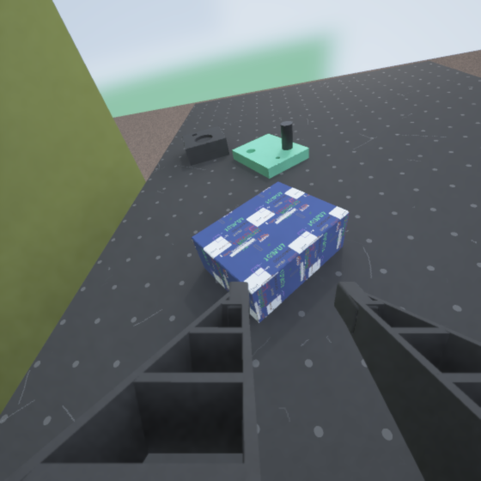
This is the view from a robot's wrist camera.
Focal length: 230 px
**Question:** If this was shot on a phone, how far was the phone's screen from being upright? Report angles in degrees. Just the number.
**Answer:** 44

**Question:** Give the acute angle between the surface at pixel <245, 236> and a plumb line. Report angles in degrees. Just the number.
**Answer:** 90

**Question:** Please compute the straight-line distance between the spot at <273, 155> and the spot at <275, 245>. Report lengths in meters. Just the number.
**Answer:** 0.22

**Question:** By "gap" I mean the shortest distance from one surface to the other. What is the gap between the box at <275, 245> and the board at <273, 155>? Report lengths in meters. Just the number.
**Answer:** 0.09

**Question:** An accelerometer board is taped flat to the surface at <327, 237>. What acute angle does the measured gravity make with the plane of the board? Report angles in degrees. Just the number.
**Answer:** 0

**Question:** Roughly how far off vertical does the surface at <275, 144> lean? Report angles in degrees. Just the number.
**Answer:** 90

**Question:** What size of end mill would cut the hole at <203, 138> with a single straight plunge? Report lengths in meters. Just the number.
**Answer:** 0.03

